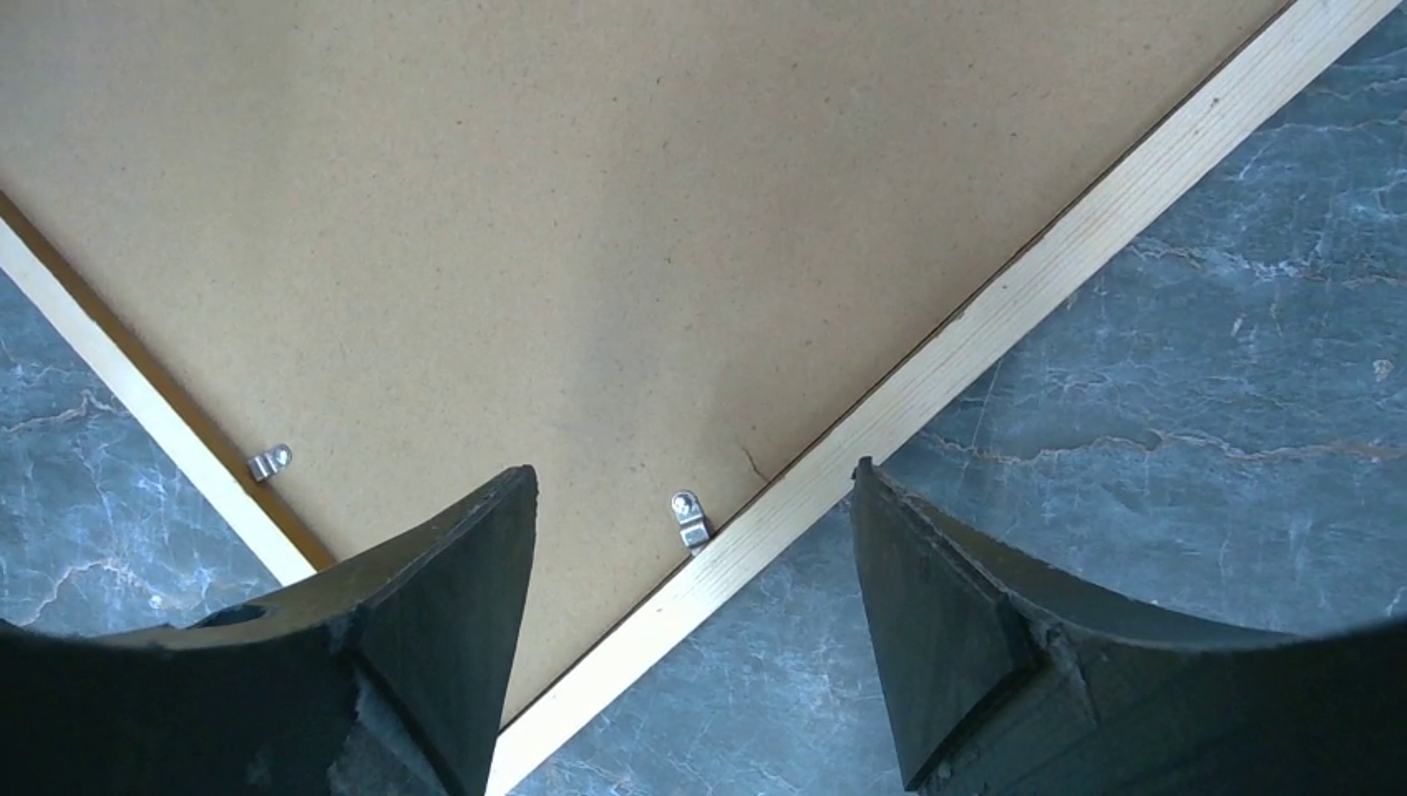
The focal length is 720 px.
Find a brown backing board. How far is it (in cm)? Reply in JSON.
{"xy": [564, 236], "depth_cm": 20.9}
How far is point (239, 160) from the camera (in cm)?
23.3
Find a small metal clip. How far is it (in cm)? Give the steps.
Pixel: (696, 534)
Opposite edges: (679, 491), (700, 547)
Apparent size = √((700 − 679)² + (547 − 491)²) = 60 px
Real size ≈ 1.7 cm
Distance from the camera = focal length × real size ÷ apparent size = 720 × 1.7 ÷ 60 = 20.4 cm
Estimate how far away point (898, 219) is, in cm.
19.1
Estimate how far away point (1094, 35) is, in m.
0.178
